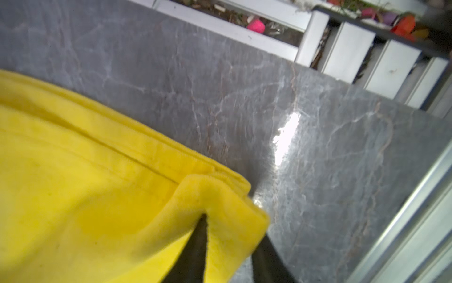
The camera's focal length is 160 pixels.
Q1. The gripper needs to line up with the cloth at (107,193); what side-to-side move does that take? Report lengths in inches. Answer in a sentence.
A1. To line the gripper up with the cloth at (107,193), it needs to move 3.1 inches left.

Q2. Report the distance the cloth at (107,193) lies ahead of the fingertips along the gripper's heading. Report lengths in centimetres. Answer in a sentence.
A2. The fingertips would draw level with the cloth at (107,193) after a forward move of 1.4 centimetres.

